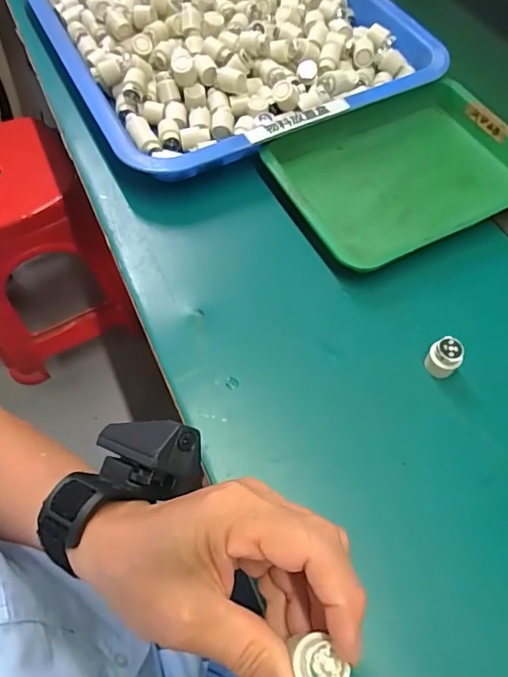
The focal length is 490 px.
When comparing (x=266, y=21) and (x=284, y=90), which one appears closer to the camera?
(x=284, y=90)

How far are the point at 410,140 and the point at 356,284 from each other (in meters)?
0.176

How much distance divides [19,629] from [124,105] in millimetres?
428

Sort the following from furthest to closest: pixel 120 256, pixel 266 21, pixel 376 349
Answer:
1. pixel 266 21
2. pixel 120 256
3. pixel 376 349

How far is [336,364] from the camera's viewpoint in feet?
1.169

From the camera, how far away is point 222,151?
0.408 m

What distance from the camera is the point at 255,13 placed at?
1.593 feet

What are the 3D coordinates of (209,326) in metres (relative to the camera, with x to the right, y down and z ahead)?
(-0.033, -0.012, 0.372)

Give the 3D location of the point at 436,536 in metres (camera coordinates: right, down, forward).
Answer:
(0.112, 0.118, 0.304)

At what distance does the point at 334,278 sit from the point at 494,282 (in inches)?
5.02

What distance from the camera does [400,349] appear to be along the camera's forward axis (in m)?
0.358

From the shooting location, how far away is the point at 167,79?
0.459 m

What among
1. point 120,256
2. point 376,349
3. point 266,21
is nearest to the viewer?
point 376,349

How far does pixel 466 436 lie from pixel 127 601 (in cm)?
23.4

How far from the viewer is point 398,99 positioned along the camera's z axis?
48.1 centimetres

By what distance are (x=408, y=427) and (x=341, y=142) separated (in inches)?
11.01

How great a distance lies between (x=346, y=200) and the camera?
0.427 metres

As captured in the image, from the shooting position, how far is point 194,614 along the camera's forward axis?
20.3cm

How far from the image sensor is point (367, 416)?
13.32 inches

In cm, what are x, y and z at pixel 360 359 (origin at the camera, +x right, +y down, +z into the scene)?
(7.8, 1.3, 35.7)

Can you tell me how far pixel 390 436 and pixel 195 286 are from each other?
182 millimetres
